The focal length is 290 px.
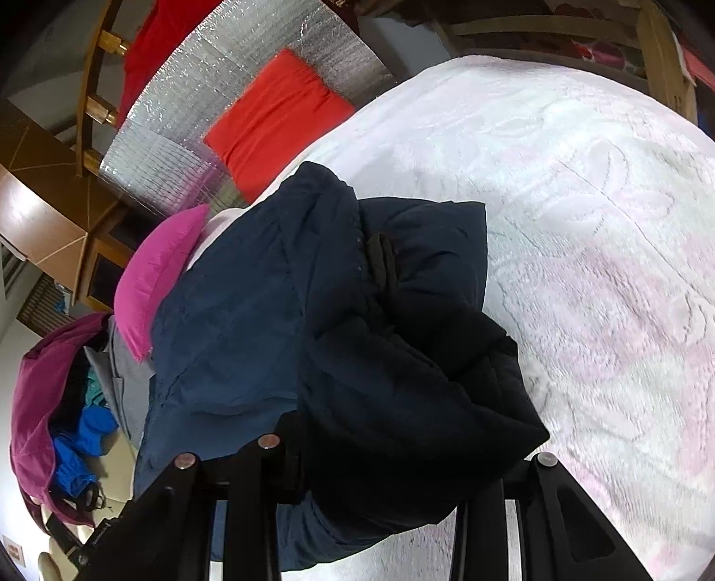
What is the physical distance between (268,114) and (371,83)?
0.339 meters

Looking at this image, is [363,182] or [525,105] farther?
[363,182]

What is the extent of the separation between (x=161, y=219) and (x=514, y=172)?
119.1 cm

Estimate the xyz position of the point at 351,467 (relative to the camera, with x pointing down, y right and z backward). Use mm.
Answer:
(51, -2, -72)

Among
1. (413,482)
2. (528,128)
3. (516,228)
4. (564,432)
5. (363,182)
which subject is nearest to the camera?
(413,482)

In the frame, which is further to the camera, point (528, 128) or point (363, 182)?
point (363, 182)

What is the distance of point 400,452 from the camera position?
0.071m

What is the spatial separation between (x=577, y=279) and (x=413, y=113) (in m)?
0.341

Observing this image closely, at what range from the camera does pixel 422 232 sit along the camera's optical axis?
0.140 meters

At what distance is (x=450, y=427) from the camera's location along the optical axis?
6.9 centimetres

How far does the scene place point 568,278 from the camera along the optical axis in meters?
0.125

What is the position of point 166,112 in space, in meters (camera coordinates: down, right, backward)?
(-0.616, -0.640, -0.654)

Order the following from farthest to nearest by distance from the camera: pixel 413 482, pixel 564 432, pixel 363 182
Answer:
pixel 363 182 > pixel 564 432 > pixel 413 482

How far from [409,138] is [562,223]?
9.16 inches

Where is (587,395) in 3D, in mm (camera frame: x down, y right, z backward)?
(46, 106, -91)

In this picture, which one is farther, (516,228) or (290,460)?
(516,228)

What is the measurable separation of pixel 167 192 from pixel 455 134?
3.441 feet

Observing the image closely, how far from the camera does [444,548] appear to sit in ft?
0.300

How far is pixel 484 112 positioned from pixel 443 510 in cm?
34.3

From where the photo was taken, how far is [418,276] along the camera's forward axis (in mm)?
119

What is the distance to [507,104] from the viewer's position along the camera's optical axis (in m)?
0.232

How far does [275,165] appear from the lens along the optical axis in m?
0.672

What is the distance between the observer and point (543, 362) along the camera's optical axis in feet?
0.374
